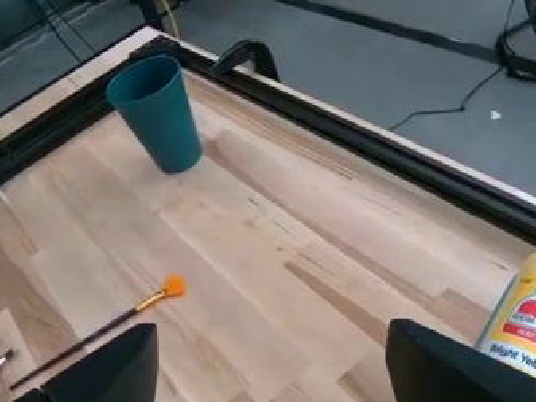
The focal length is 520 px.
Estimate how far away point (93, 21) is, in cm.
325.5
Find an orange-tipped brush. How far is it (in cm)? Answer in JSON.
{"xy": [175, 288], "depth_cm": 47.1}
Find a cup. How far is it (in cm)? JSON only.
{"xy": [150, 108], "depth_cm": 51.2}
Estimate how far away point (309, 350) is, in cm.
39.1
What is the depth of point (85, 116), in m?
0.714
